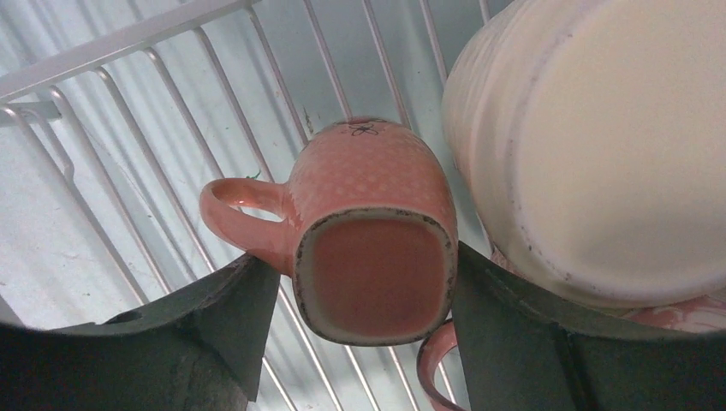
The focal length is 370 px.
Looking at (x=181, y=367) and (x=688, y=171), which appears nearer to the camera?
(x=181, y=367)

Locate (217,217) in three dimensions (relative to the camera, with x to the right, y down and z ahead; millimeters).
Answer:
(-47, 4, 118)

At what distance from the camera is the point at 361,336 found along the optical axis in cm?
11.8

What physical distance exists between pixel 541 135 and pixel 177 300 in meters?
0.10

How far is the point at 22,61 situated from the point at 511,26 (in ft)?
0.82

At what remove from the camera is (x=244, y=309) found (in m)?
0.10

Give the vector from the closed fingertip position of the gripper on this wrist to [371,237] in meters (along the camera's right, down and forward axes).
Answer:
(0.003, -0.008, -0.047)

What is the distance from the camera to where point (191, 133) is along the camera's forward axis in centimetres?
21.4

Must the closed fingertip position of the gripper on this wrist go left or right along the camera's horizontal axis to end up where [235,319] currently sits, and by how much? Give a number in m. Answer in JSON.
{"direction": "left", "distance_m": 0.033}

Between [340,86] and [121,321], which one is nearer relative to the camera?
[121,321]

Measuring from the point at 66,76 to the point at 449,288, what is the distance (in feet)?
0.54

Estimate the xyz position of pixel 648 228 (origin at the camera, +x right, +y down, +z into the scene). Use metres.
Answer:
(0.077, 0.006, 0.099)

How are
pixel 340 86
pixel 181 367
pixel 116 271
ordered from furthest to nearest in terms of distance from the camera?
pixel 116 271, pixel 340 86, pixel 181 367

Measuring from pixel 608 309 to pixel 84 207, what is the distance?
0.28 metres

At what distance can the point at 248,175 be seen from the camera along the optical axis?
222 millimetres

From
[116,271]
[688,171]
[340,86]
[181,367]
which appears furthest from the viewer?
[116,271]

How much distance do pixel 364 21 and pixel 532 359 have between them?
0.18 meters

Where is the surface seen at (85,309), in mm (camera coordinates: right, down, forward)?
(-192, 71, 249)

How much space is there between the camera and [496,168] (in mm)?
92

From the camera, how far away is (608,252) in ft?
0.33

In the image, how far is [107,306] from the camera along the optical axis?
0.25 meters

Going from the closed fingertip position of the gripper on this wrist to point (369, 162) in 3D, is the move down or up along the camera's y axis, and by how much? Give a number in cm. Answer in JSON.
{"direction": "up", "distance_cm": 3.0}

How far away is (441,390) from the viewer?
279 mm

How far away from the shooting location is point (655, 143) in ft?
0.30

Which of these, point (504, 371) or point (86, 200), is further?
point (86, 200)

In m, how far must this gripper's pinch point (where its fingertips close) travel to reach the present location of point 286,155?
0.10
